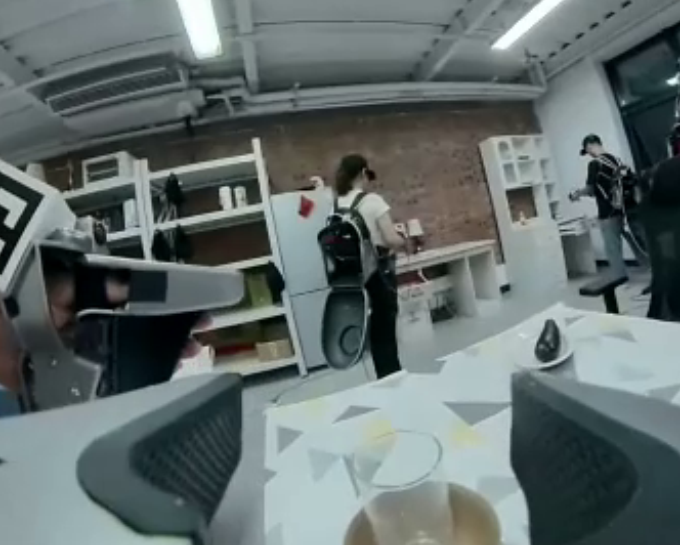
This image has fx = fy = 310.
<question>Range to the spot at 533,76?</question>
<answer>About 3.181 m.</answer>
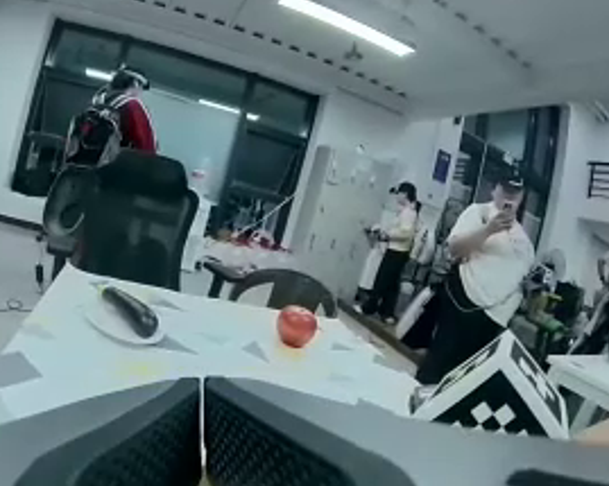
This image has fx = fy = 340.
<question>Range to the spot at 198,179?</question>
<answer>About 3.518 m.</answer>
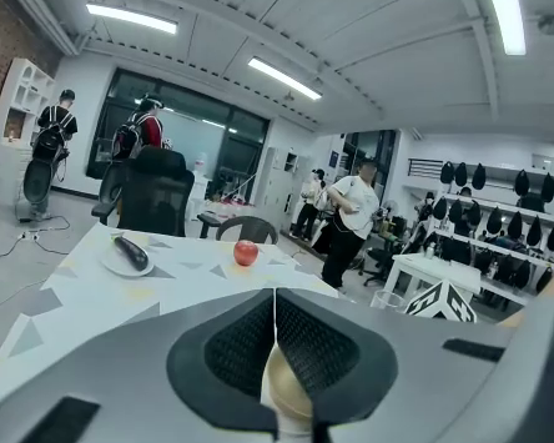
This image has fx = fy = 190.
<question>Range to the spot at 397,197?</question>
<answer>About 4.850 m.</answer>
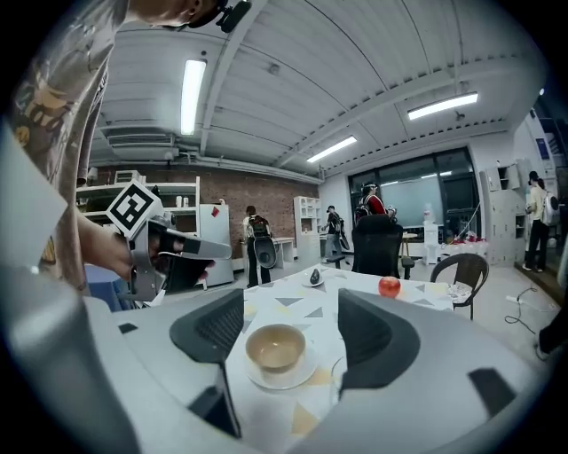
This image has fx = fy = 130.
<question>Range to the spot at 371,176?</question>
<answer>About 3.585 m.</answer>
